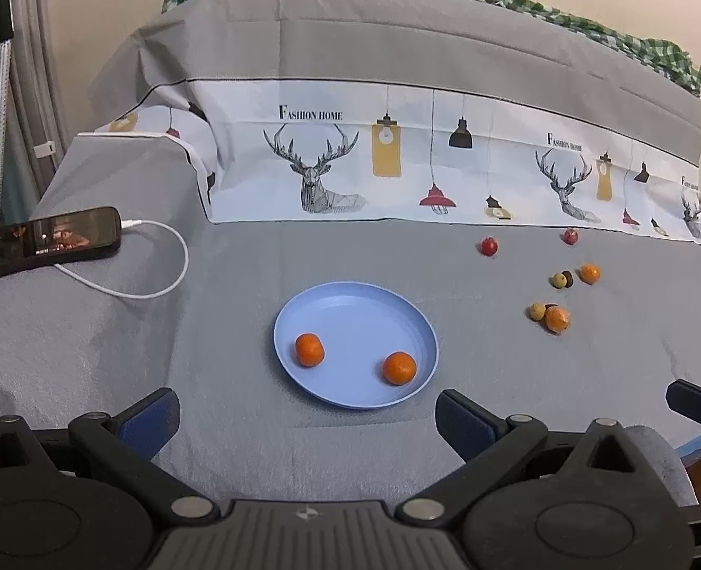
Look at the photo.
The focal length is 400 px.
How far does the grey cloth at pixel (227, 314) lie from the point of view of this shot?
49.4 centimetres.

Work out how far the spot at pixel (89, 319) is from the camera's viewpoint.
27.5 centimetres.

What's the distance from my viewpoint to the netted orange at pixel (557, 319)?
52.7 centimetres.

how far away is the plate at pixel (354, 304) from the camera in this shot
52.4 centimetres.

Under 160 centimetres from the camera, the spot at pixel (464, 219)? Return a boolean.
True

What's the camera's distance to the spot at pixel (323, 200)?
72.1 centimetres.

